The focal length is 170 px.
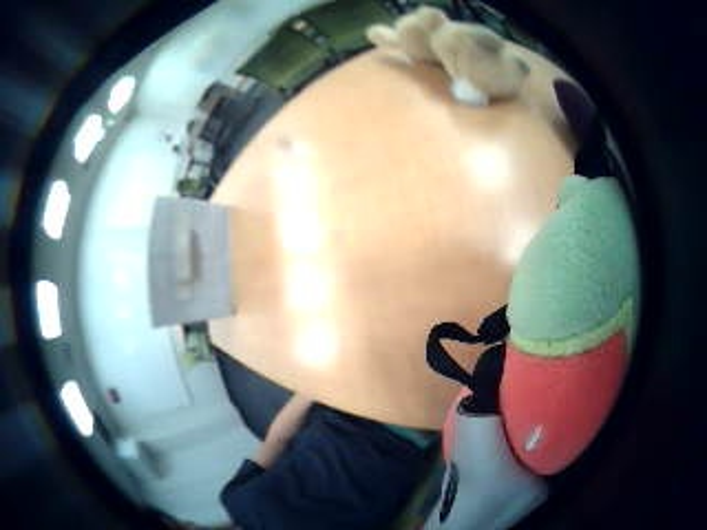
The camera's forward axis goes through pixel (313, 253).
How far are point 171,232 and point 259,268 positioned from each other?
0.555 ft

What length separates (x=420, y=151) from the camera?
112mm

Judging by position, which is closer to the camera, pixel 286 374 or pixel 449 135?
pixel 449 135

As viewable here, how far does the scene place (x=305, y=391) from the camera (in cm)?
18.6

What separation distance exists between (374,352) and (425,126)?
0.202 m

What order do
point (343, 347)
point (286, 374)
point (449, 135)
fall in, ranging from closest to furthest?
point (449, 135) → point (343, 347) → point (286, 374)

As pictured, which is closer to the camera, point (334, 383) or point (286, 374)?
point (334, 383)

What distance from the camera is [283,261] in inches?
8.54

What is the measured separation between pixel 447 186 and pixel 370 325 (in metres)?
0.130

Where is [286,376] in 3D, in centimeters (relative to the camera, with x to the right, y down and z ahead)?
(-4.1, 18.0, 21.3)

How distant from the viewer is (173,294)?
221 mm

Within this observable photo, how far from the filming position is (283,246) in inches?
8.57

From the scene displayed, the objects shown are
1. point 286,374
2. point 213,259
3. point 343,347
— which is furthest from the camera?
point 213,259

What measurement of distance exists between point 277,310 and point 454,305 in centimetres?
20.1

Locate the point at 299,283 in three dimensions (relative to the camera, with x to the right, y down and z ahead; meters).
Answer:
(-0.017, 0.035, 0.197)

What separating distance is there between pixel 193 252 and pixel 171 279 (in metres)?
0.061

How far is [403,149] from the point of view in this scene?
121 mm

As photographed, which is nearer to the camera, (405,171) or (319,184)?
(405,171)

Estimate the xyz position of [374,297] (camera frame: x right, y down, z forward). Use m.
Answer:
(0.051, 0.037, 0.139)

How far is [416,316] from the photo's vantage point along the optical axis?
11.5 cm

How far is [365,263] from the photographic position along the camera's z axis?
0.478 feet

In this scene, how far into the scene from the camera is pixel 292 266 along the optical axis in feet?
0.673

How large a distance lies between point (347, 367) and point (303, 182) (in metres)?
0.213
